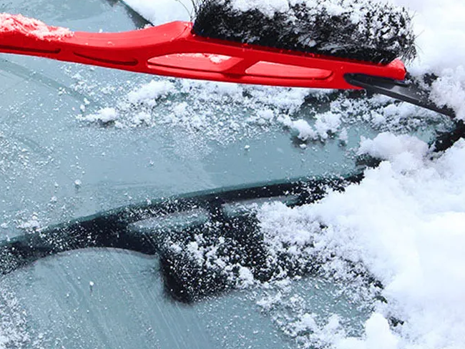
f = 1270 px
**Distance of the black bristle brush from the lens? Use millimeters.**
745 millimeters

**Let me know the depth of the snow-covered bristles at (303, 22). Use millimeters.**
745 millimeters

